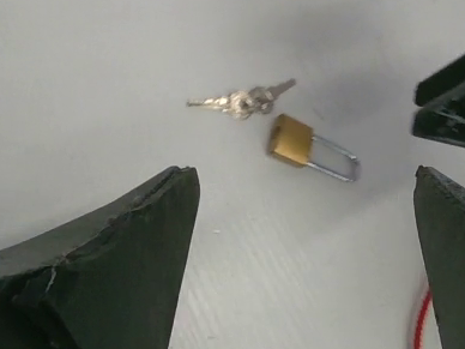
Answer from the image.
The straight-line distance between the gripper tips and the small brass padlock seen at 291,140 is 16.7 cm.
